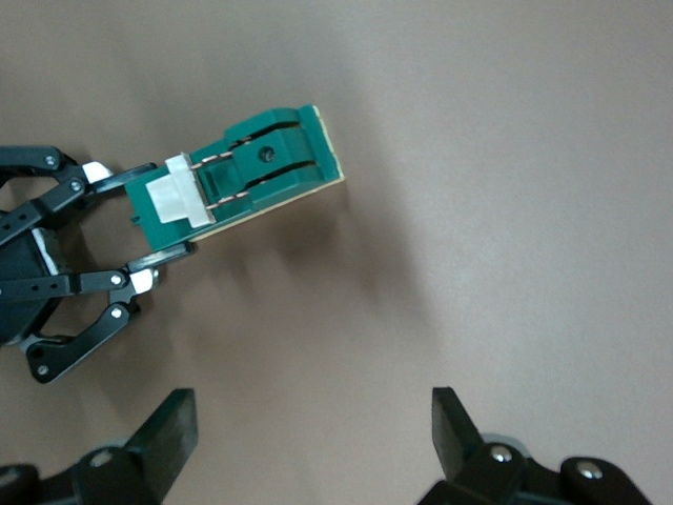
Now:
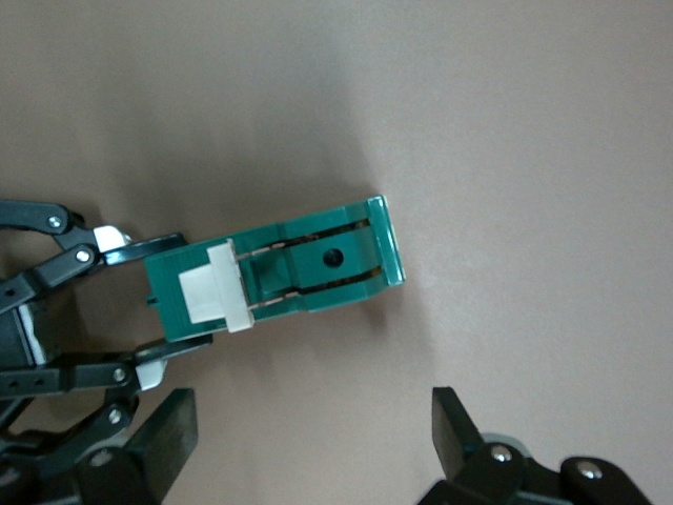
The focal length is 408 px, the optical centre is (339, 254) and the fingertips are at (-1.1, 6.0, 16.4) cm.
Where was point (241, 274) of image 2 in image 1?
[196, 179]
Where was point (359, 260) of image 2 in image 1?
[288, 153]
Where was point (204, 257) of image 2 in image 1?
[166, 170]
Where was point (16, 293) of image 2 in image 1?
[26, 216]
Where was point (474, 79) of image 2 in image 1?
out of view
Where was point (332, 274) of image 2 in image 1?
[267, 168]
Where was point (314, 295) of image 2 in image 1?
[256, 188]
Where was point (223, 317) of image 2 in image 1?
[186, 216]
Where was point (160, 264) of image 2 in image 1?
[136, 186]
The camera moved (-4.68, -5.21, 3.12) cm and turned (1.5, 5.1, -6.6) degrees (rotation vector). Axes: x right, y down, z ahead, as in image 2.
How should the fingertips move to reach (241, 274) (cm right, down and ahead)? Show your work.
Match in image 1: (196, 179)
Lens distortion: small
Corrected for the turn = (196, 179) rotated by (-1.5, -5.1, 6.6) degrees = (164, 169)
Disparity in y = 169 - 274 = -105 px
Pixels from centre = 169 - 254 = -85 px
Depth = (focal length * move down - pixels from centre * move ahead) / disparity = (408 * (-5.21) - (-85) * 3.12) / (-105) = (-2125.68 - (-265.2)) / (-105) = -1860.48 / (-105) = 17.7 cm
Right of the camera = (x - centre x) * depth / focal length = (241 - 339) * 17.7 / 408 = -4.3 cm
Down from the camera = (y - centre y) * depth / focal length = (274 - 254) * 17.7 / 408 = 0.9 cm
From the fingertips = (right, down, depth) - fingertips = (-4.3, 0.9, 17.7) - (-1.1, 6.0, 16.4) = (-3.2, -5.1, 1.3) cm
Between the fingers? no
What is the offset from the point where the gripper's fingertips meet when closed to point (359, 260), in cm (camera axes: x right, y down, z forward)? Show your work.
Match in image 1: (288, 153)
Lens distortion: small
Corrected for the turn = (288, 153) rotated by (-1.5, -5.1, 6.6) degrees = (263, 156)
Disparity in y = 156 - 260 = -104 px
Pixels from centre = 156 - 254 = -98 px
Depth = (focal length * move down - pixels from centre * move ahead) / disparity = (408 * (-5.21) - (-98) * 3.12) / (-104) = (-2125.68 - (-305.76)) / (-104) = -1819.92 / (-104) = 17.5 cm
Right of the camera = (x - centre x) * depth / focal length = (359 - 339) * 17.5 / 408 = 0.9 cm
Down from the camera = (y - centre y) * depth / focal length = (260 - 254) * 17.5 / 408 = 0.3 cm
From the fingertips = (right, down, depth) - fingertips = (0.9, 0.3, 17.5) - (-1.1, 6.0, 16.4) = (2.0, -5.7, 1.1) cm
Between the fingers? no
